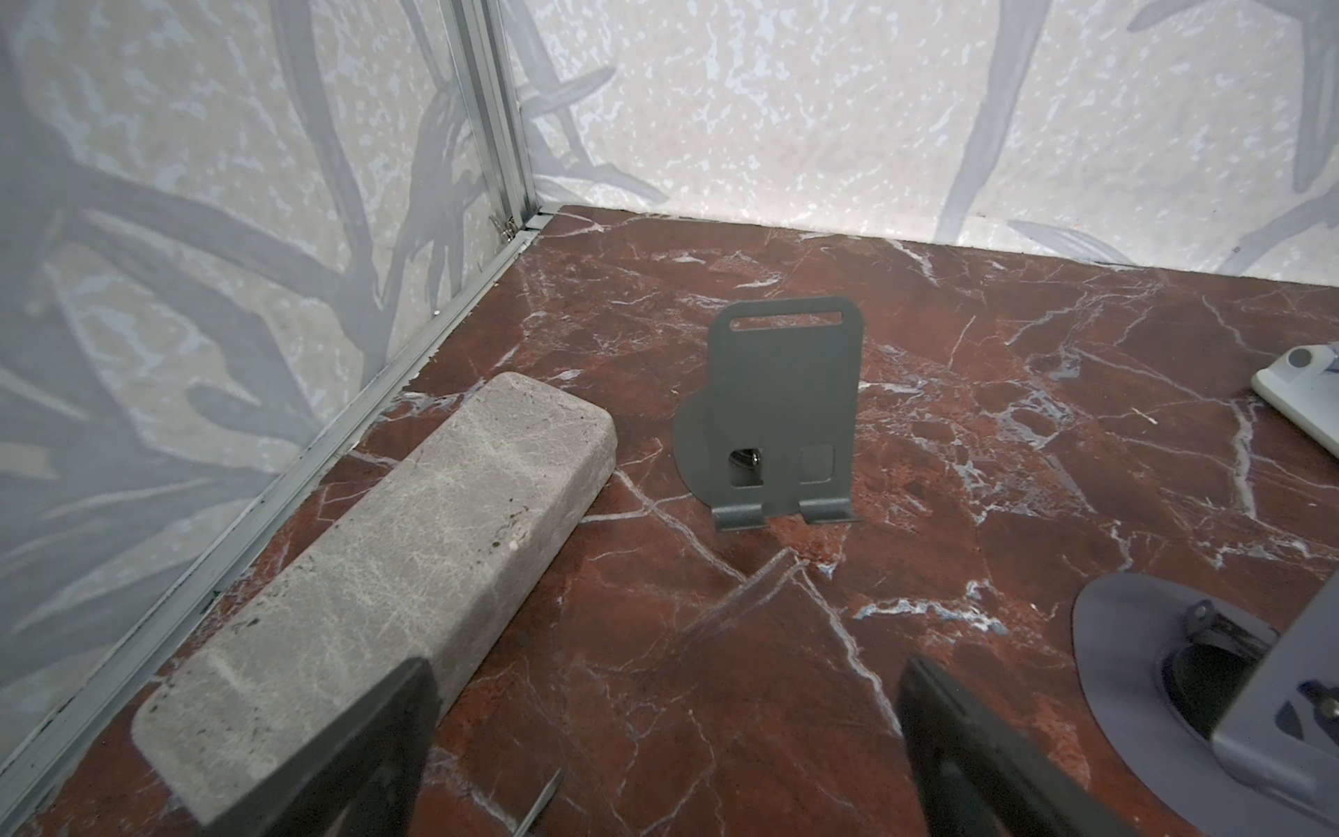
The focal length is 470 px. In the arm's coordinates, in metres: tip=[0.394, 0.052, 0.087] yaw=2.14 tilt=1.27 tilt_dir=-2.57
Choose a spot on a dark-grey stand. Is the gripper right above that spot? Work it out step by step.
Dark-grey stand: at (764, 431)
Where the gripper would land: (669, 779)
Offset right in the image ≈ 0.040 m
Offset up in the image ≈ 0.096 m
Image right, in the arm's axes = (cos(yaw), sin(yaw)) = (cos(2.14), sin(2.14)) = (-0.539, 0.842)
Image up, in the arm's axes = (-sin(yaw), cos(yaw)) = (-0.842, -0.539)
Move = offset right × image right + offset up × image up = 0.040 × (-0.539, 0.842) + 0.096 × (-0.842, -0.539) = (-0.102, -0.018) m
Goal = tip + move = (0.394, 0.052) + (-0.102, -0.018) = (0.292, 0.034) m
Length of the move = √((-0.102)² + (-0.018)²) = 0.104 m
Lined up (within 0.02 m)? 0.104 ≥ 0.02, so no
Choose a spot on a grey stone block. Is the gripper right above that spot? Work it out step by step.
Grey stone block: at (415, 579)
Where the gripper would land: (669, 779)
Offset right in the image ≈ -0.083 m
Offset up in the image ≈ 0.046 m
Image right, in the arm's axes = (cos(yaw), sin(yaw)) = (cos(2.14), sin(2.14)) = (-0.539, 0.842)
Image up, in the arm's axes = (-sin(yaw), cos(yaw)) = (-0.842, -0.539)
Move = offset right × image right + offset up × image up = -0.083 × (-0.539, 0.842) + 0.046 × (-0.842, -0.539) = (0.006, -0.095) m
Goal = tip + move = (0.394, 0.052) + (0.006, -0.095) = (0.400, -0.043) m
Length of the move = √(0.006² + (-0.095)²) = 0.095 m
Lined up (within 0.02 m)? 0.095 ≥ 0.02, so no
